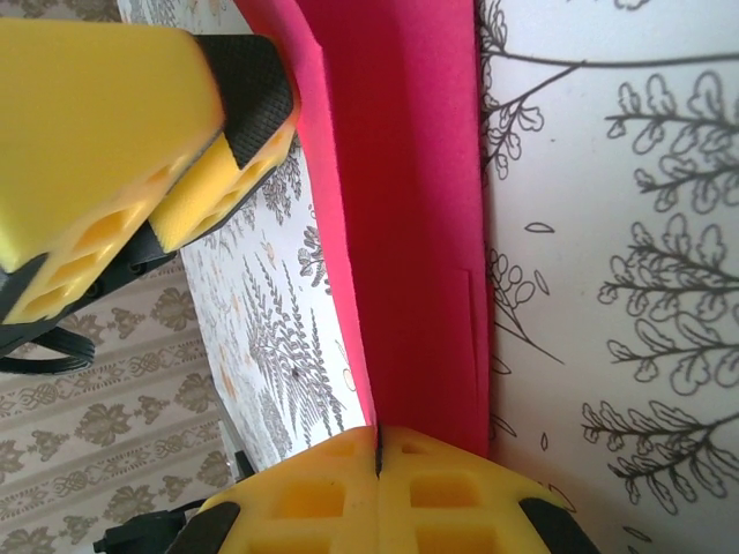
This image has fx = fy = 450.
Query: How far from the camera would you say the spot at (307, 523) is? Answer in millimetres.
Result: 58
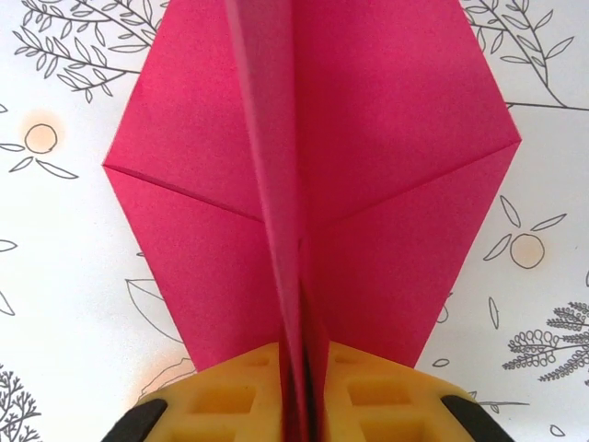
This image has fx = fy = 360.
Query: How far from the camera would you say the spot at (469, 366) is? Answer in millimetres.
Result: 95
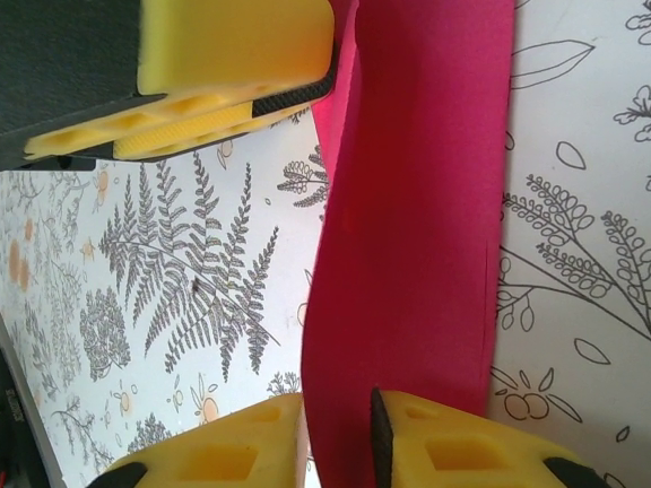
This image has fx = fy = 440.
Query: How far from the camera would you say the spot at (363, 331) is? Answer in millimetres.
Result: 97
